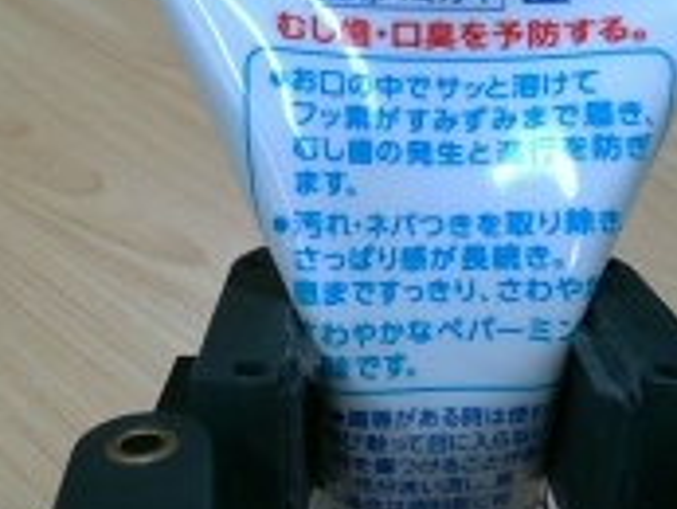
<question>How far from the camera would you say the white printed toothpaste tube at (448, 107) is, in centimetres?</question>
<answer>It's 8.2 cm away.</answer>
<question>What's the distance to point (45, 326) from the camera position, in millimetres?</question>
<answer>Approximately 259 mm.</answer>
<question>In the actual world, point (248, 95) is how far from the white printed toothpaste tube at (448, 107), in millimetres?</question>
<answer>roughly 19 mm</answer>
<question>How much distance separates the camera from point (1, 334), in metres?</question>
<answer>Looks like 0.257 m.</answer>
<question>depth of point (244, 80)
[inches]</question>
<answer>About 3.3 in from the camera.</answer>
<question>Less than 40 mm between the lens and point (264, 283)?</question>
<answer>No</answer>
